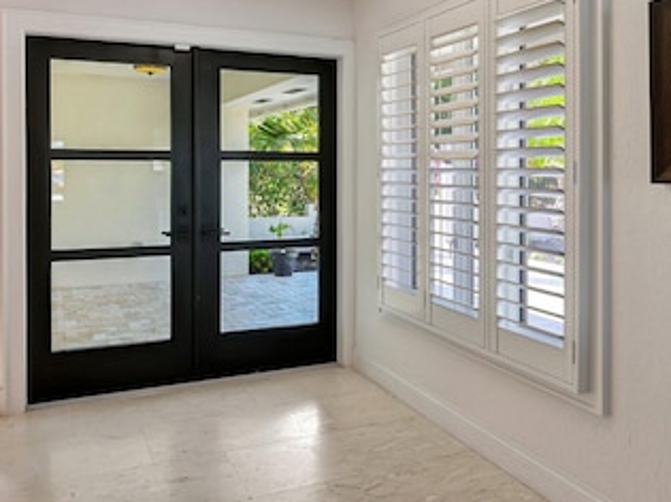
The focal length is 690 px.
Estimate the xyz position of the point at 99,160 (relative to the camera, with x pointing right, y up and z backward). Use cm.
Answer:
(-131, 51, -384)

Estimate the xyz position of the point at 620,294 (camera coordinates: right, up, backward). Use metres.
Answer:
(0.98, -0.14, -2.36)

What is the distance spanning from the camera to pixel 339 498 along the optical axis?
278 centimetres

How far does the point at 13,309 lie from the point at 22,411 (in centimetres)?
54

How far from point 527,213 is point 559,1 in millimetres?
815

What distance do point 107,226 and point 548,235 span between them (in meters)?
2.46

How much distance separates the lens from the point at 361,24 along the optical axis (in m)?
4.10

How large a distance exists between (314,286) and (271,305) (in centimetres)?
30

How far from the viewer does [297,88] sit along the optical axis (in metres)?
4.26

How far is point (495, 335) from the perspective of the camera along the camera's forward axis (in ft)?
9.61

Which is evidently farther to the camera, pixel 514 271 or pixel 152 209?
pixel 152 209

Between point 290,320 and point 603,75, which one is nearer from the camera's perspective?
point 603,75

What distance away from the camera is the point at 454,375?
336 cm

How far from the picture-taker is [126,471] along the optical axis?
3033mm

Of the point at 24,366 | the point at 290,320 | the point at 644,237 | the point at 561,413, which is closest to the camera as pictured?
the point at 644,237

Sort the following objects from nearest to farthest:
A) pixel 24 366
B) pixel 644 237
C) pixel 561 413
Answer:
1. pixel 644 237
2. pixel 561 413
3. pixel 24 366

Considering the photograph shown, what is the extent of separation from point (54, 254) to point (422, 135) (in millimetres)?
2082

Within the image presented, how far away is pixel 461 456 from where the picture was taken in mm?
3163

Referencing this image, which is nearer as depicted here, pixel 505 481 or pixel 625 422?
pixel 625 422

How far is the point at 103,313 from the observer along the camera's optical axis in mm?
3978

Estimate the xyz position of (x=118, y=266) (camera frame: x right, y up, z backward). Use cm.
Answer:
(-122, -8, -396)

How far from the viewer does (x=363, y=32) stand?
408cm

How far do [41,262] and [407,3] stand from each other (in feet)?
7.89
